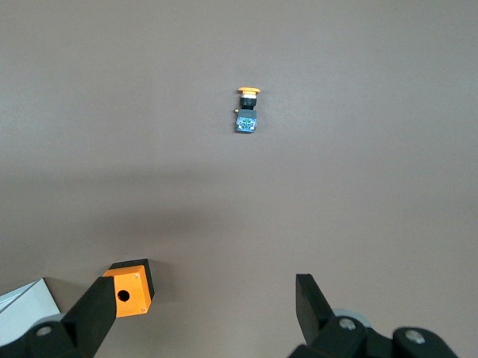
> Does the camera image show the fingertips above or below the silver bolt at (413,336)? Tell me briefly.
In the camera image, the fingertips are above the silver bolt at (413,336).
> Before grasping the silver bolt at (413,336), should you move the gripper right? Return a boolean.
True
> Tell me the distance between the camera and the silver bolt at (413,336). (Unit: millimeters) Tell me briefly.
Approximately 94 millimetres.
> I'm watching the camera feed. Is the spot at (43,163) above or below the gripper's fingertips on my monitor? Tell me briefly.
The spot at (43,163) appears above the gripper's fingertips in the photo.
